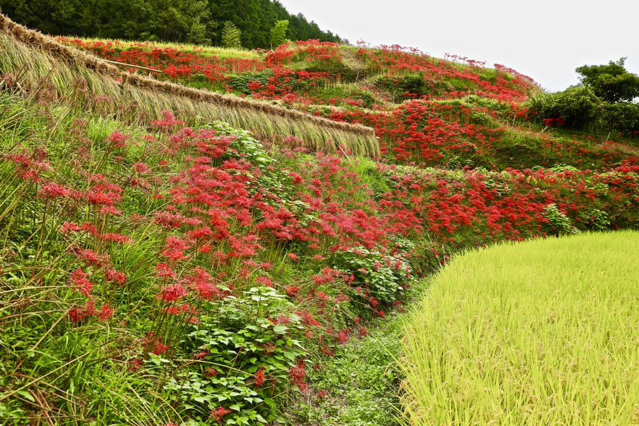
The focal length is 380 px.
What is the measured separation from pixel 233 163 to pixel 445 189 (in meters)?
6.26

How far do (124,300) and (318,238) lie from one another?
9.92ft

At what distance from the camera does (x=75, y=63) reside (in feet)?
20.4

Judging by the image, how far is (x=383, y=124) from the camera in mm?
15766

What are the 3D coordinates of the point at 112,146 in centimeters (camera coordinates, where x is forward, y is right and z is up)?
(376, -203, 65)

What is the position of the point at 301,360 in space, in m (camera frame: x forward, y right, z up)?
(3.55, -0.17, -1.37)

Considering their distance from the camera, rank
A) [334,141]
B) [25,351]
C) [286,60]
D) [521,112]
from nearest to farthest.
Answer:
[25,351] → [334,141] → [521,112] → [286,60]

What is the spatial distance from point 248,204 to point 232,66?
754 inches

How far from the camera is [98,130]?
5.04 m

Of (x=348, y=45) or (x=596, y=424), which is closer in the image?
(x=596, y=424)

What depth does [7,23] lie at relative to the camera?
5.39m

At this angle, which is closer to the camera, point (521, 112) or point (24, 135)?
point (24, 135)

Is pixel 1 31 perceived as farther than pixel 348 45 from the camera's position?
No

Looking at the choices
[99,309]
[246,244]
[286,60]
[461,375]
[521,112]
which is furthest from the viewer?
[286,60]

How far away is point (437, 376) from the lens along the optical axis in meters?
2.89

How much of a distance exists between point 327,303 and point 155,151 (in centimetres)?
316

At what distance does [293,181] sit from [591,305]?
15.0 feet

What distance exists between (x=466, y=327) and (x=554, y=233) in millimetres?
8645

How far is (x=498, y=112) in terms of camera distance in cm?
1881

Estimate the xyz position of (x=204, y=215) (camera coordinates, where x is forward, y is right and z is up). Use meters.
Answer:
(4.12, -1.24, -0.03)

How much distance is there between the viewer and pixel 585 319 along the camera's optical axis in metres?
3.68

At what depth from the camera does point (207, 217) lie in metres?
4.10

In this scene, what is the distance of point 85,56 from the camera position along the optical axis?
6.38 meters
